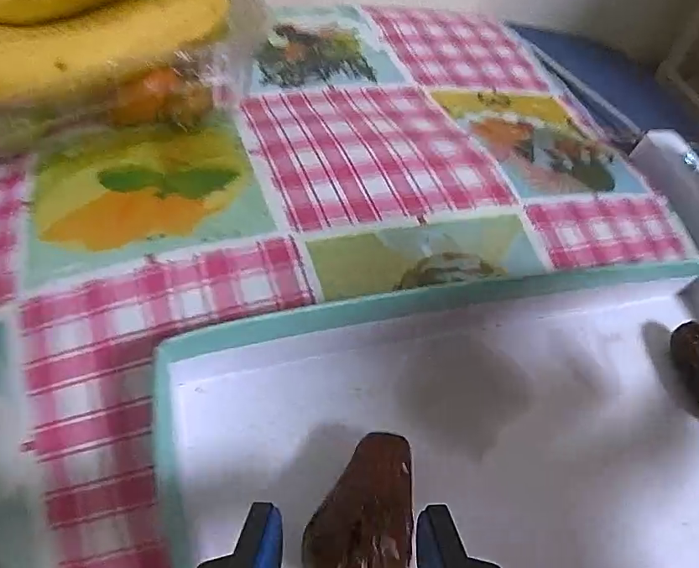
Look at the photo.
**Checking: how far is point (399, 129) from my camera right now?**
Around 28 centimetres.

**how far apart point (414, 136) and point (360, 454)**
Around 19 centimetres.

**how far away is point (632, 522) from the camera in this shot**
Around 17 centimetres.

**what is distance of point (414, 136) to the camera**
Around 28 centimetres.

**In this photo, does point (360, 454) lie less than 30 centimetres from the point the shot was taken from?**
Yes.

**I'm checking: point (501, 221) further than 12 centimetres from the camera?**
Yes.

